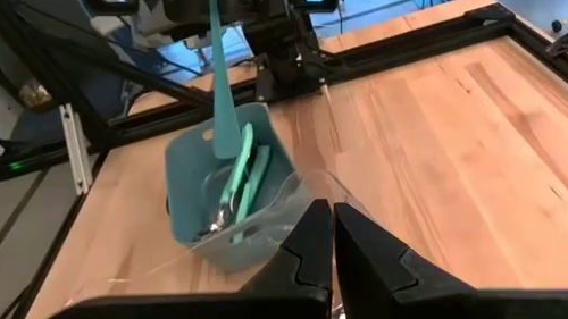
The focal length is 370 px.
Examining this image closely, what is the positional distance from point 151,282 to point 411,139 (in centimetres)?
36.5

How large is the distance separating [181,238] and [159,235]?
0.467ft

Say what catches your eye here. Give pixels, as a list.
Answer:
- teal handle (219, 74)

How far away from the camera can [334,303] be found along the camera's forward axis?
0.091 m

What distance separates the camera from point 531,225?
0.338 m

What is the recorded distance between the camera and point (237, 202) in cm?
45.1

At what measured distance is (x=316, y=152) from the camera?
20.19 inches

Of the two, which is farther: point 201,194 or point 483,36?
point 483,36

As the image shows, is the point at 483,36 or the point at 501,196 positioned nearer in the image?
the point at 501,196

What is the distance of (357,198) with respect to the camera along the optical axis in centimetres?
43.1

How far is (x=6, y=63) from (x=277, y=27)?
1.758m

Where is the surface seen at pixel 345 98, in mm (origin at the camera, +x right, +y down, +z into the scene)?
(100, -98, 583)

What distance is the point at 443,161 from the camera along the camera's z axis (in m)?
0.428

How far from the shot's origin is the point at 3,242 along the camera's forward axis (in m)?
2.043

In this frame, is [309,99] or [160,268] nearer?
[160,268]

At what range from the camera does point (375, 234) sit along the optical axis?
0.080m

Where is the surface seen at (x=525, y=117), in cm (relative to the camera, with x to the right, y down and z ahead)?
(30.0, -5.2, 43.6)

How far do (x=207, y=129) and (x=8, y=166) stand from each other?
19.23 inches
